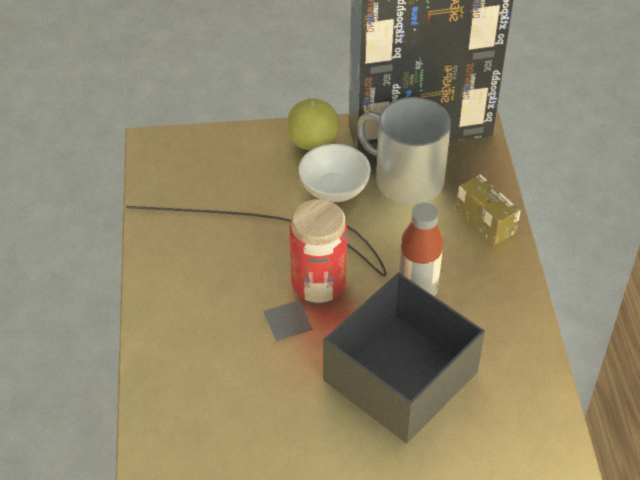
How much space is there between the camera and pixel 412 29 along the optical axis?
1.426 m

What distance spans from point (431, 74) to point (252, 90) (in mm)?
1592

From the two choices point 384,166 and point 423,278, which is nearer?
point 423,278

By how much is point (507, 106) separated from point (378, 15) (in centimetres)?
164.9

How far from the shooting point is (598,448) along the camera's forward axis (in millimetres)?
2264

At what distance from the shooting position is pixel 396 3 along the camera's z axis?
1.391 meters

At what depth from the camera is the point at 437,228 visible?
4.309 ft

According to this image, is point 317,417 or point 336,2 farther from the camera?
point 336,2

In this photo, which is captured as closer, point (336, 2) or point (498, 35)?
point (498, 35)

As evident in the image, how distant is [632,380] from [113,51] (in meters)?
1.756

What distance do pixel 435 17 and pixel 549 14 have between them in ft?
6.319

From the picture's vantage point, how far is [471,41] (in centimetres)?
146.1

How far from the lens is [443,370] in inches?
48.99

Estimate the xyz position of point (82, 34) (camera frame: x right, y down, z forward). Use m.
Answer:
(-0.661, -0.572, 3.192)

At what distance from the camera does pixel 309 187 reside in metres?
1.487

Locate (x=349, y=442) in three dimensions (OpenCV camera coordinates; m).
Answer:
(0.033, 0.226, 1.280)

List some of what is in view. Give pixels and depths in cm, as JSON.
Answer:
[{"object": "bowl", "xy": [334, 172], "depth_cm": 154.9}]

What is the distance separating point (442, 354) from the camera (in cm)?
135.4
